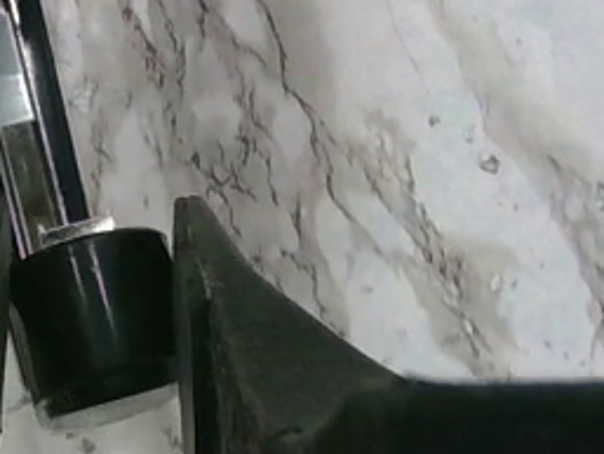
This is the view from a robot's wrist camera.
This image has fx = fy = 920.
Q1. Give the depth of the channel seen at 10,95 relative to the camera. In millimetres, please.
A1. 260 millimetres

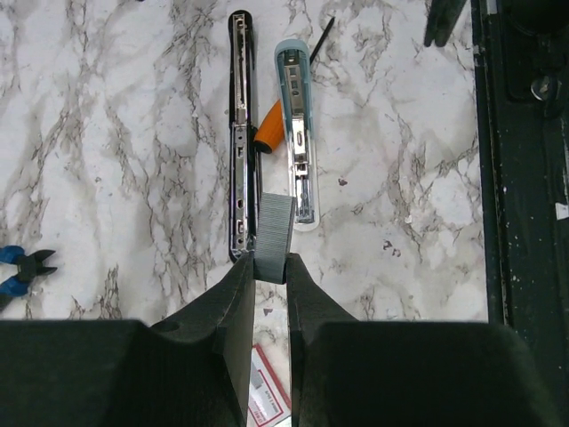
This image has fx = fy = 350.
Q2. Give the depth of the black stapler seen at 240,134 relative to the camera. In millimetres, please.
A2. 363 millimetres

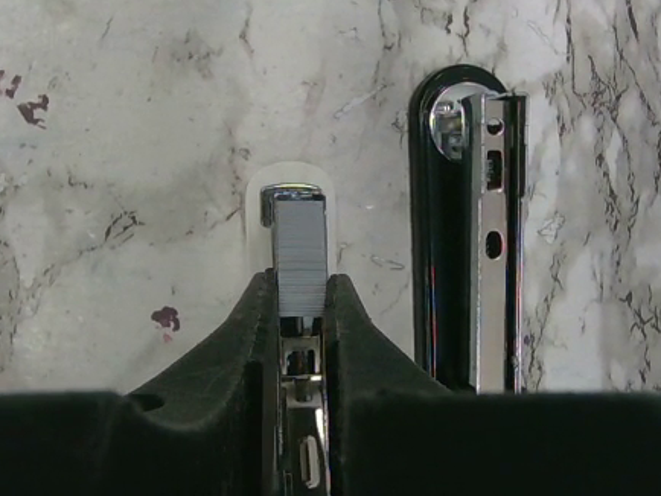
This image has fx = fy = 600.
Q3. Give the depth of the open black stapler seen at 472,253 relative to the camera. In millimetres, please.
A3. 189 millimetres

